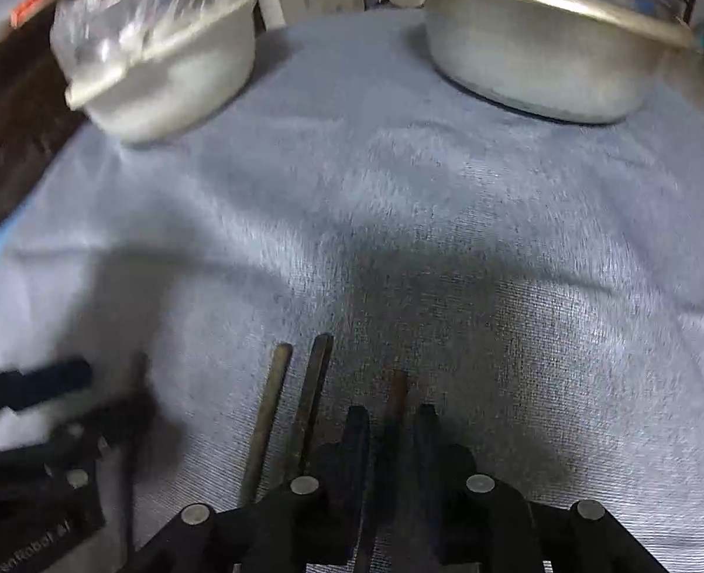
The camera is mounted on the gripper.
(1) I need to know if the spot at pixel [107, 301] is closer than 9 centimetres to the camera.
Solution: No.
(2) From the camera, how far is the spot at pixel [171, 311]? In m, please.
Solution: The spot at pixel [171, 311] sits about 0.159 metres away.
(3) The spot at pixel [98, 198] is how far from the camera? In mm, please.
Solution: Looks like 229 millimetres.
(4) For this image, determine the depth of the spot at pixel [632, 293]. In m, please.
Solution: Around 0.125 metres.
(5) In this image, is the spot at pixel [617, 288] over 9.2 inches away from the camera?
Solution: No.
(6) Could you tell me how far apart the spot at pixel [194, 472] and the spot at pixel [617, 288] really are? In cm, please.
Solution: That's roughly 19.5 centimetres.
